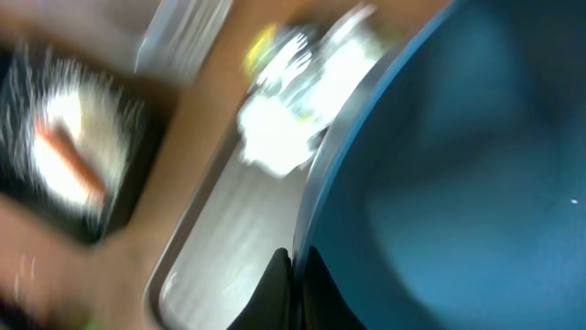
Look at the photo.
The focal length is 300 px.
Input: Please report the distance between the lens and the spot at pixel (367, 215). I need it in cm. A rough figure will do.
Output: 12 cm.
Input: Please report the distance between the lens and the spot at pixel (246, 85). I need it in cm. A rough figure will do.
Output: 34 cm.
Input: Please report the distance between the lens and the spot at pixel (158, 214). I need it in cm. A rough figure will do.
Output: 36 cm.
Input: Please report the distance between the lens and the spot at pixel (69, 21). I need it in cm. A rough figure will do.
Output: 40 cm.
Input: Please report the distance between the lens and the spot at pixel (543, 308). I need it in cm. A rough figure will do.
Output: 14 cm.
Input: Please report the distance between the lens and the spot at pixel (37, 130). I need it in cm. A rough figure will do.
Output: 40 cm.
